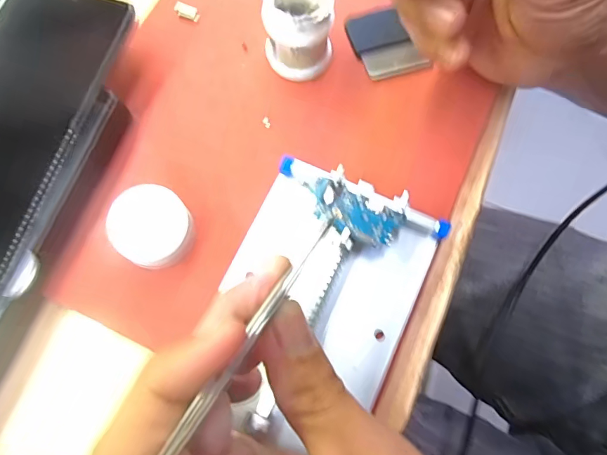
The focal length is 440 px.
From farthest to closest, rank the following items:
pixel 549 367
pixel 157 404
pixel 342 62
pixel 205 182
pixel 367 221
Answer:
pixel 549 367
pixel 342 62
pixel 205 182
pixel 367 221
pixel 157 404

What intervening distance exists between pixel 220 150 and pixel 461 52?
11.8cm

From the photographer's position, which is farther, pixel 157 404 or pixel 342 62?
pixel 342 62

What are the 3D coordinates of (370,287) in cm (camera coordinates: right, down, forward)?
(3.1, 2.7, 20.0)

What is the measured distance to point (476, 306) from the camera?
1.095 feet

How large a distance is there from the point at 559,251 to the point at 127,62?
12.83 inches

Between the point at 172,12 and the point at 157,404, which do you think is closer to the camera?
the point at 157,404

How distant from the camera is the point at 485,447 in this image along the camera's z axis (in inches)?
12.62

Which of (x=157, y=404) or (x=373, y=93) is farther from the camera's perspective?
(x=373, y=93)

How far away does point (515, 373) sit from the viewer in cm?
34.5

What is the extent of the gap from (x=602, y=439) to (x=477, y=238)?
0.185m

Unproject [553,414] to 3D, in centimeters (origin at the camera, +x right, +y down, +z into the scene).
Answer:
(20.0, 15.0, 35.2)

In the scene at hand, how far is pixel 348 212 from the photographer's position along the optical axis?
7.59 inches

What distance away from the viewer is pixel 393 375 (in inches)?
7.53

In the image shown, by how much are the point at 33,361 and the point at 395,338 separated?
0.166m

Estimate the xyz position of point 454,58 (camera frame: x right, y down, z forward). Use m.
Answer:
(0.063, -0.070, 0.183)

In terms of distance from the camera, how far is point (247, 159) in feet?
0.716

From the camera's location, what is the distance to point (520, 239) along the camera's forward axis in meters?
0.343

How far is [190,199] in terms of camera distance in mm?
210

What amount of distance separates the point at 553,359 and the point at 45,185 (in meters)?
0.353

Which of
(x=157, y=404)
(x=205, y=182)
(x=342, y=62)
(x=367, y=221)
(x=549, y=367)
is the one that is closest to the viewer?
(x=157, y=404)

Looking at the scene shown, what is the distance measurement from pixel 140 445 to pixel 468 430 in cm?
30.3

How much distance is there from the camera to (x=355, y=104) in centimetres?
22.9
